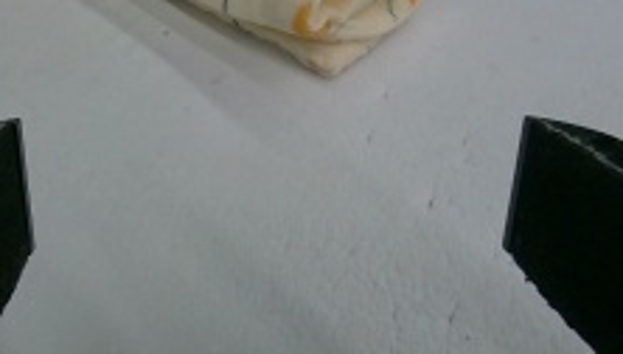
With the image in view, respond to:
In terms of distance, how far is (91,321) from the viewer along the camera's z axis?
0.492 feet

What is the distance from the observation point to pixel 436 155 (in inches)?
7.42

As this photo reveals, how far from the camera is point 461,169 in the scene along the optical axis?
0.19 meters

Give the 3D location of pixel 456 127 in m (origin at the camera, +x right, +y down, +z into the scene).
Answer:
(0.043, -0.015, 0.195)

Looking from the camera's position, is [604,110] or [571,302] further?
[604,110]

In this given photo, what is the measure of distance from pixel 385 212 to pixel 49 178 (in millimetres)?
99

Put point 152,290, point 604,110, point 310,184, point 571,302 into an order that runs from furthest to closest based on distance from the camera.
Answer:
point 604,110, point 310,184, point 152,290, point 571,302

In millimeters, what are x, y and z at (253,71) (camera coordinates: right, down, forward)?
(-20, -36, 205)

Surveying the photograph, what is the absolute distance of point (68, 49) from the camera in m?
0.21

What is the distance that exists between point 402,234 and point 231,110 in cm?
6.5

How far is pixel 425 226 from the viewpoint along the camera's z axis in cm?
17.4

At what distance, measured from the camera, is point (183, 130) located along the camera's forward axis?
0.619 ft

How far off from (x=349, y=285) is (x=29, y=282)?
0.08 m

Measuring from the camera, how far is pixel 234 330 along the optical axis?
15.2cm

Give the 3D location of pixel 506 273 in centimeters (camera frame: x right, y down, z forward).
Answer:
(4.8, 2.4, 16.7)

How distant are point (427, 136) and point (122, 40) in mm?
111

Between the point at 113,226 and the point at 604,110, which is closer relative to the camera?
the point at 113,226

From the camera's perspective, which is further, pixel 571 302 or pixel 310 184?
pixel 310 184

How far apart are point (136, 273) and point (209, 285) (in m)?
0.02

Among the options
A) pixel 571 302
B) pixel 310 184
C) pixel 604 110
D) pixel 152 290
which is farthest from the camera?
pixel 604 110

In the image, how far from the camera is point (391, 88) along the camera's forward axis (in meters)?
0.20

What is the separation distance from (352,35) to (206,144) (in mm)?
61

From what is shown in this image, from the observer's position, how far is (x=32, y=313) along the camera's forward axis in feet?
0.49
